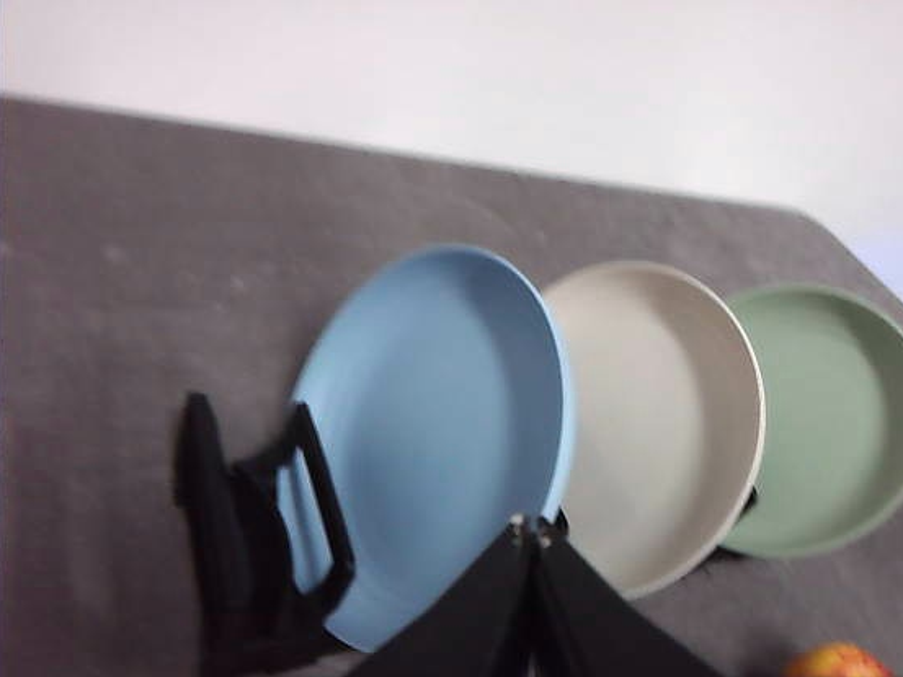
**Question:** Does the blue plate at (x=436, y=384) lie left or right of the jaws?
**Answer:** For the blue plate at (x=436, y=384), it's left.

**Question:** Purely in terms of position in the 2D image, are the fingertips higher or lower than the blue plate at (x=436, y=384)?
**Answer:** In the 2D image, the fingertips appear lower than the blue plate at (x=436, y=384).

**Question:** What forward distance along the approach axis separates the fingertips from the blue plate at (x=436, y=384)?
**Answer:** Roughly 25.8 cm ahead of the tips.

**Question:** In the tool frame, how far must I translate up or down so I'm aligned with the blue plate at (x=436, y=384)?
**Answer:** Shift 6.3 cm down.

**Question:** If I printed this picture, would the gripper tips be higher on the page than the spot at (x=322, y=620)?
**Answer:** Yes.

